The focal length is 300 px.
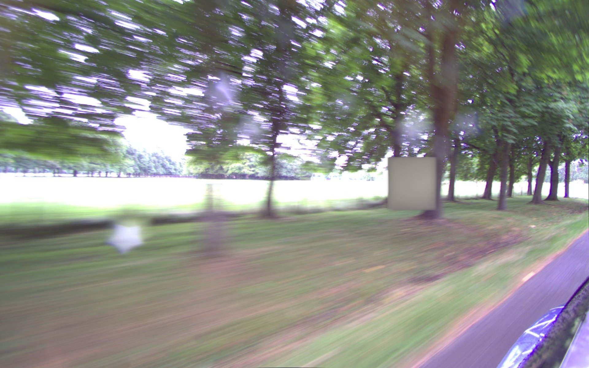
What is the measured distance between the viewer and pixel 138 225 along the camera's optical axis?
950 centimetres

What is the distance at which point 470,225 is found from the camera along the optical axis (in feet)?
38.1

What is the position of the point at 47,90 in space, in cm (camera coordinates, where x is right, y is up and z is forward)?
(-620, 221, 778)

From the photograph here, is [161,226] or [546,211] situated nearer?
[161,226]

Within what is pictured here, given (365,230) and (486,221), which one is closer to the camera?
(365,230)

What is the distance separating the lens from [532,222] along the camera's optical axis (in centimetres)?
1394

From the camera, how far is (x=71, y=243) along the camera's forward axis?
7.48 metres

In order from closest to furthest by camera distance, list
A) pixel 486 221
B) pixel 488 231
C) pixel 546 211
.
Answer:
pixel 488 231
pixel 486 221
pixel 546 211

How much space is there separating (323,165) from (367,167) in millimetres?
7806

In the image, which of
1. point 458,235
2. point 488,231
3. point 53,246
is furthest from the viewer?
point 488,231

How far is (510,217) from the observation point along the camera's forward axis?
13963 mm

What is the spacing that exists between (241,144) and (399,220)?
8014 mm

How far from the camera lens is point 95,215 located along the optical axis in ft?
32.1

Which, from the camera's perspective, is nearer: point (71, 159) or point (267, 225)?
point (267, 225)

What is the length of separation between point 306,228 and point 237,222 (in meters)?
2.71

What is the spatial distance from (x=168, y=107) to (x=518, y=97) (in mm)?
17369

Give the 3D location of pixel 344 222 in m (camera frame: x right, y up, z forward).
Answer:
(2.05, -1.54, 11.53)

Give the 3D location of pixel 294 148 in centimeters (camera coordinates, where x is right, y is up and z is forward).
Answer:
(17, 150, 1489)

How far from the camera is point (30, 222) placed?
840cm

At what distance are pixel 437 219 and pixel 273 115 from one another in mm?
7589

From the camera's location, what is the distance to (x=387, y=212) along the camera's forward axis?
52.0ft

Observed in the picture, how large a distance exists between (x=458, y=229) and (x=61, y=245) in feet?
38.5

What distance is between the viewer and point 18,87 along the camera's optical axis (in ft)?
35.1
